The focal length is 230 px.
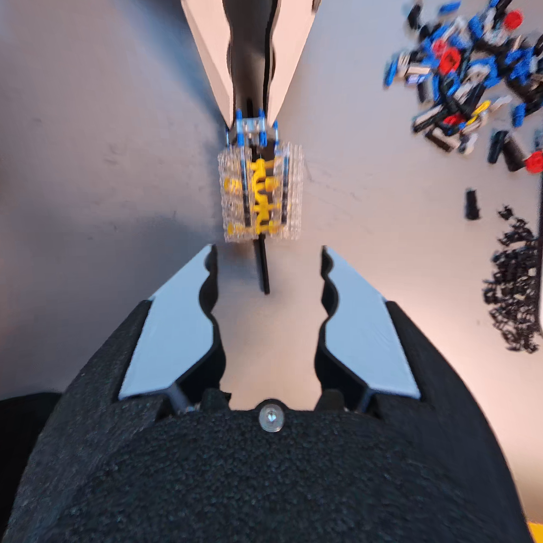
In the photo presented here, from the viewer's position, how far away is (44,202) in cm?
18.4

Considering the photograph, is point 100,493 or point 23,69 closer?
point 100,493

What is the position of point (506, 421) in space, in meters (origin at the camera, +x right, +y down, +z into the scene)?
(0.194, 0.124, 0.188)

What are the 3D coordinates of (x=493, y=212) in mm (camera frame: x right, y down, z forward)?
(181, -48, 186)

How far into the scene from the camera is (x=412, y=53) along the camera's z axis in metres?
0.178

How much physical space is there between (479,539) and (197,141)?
0.750ft

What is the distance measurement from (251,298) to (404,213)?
0.143 meters

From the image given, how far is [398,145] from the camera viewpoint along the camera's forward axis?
185 mm

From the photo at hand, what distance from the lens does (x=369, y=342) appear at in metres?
0.074

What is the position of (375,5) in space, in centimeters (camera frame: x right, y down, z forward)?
(8.3, -21.3, 18.2)

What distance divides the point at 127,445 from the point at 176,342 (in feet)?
0.098

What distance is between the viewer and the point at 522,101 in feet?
0.603

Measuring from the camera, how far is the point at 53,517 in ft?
0.135

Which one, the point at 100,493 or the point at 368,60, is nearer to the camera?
the point at 100,493

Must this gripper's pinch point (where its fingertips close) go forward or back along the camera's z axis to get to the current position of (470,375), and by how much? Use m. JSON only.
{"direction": "forward", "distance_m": 0.035}

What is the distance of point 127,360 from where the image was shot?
0.068 m

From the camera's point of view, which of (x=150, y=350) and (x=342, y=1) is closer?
(x=150, y=350)

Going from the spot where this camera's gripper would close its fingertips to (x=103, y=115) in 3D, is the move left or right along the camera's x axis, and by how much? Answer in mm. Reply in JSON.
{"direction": "left", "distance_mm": 135}

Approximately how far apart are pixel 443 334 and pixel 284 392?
0.456ft

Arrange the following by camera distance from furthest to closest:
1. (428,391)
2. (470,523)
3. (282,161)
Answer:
(282,161) > (428,391) > (470,523)

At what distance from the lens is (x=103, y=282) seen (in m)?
0.185

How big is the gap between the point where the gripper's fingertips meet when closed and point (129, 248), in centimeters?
12.0

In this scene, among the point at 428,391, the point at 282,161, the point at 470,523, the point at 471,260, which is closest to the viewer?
the point at 470,523

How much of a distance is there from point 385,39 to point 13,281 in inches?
14.08

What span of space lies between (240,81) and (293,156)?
3.15 inches

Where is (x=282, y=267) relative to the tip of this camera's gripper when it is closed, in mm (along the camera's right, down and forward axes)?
(9, 12, 34)

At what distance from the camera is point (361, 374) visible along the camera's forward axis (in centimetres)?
6.5
